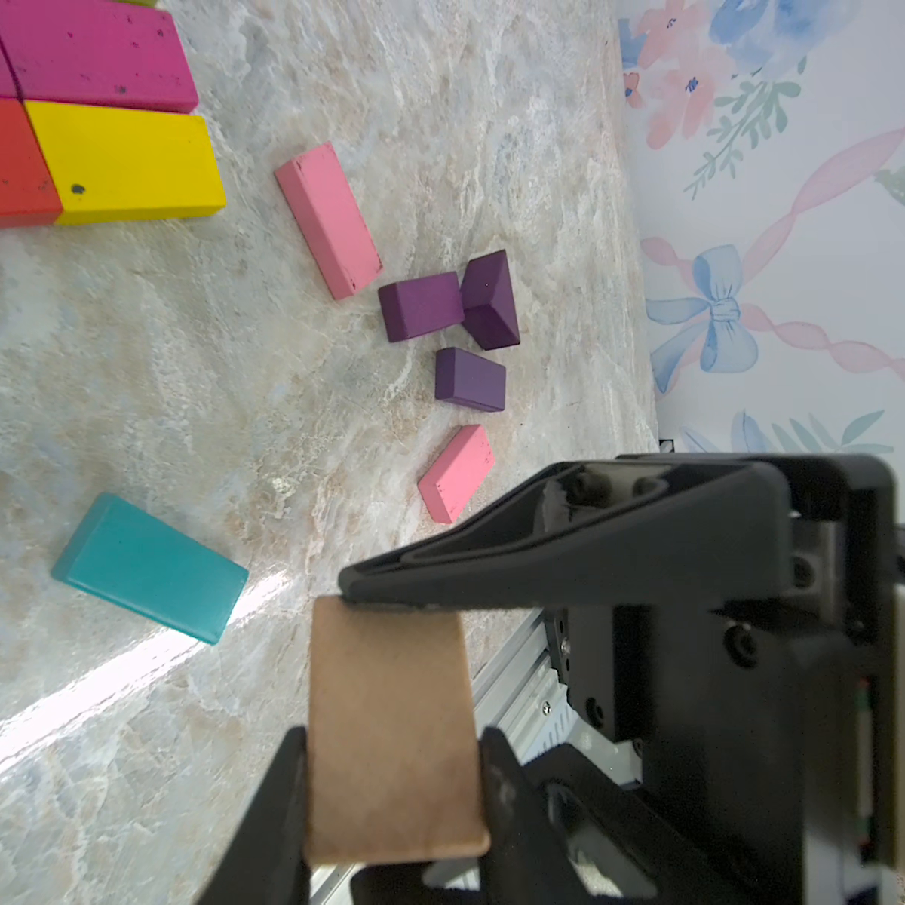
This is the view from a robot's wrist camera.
The off-center distance of the teal block at [128, 560] from the gripper centerline is 9.1cm to the left.
The distance separating the purple block at [490, 312] from the fingertips is 27.2cm.
To line the gripper up with the pink block at [314, 180], it needs to move 3.7cm to the left.
The forward distance from the fingertips along the gripper's axis to the pink block at [314, 180] is 19.7cm.
The teal block at [128, 560] appears at a camera distance of 17.2cm.
For pointing at the pink block at [314, 180], the required shift in the wrist image is up.
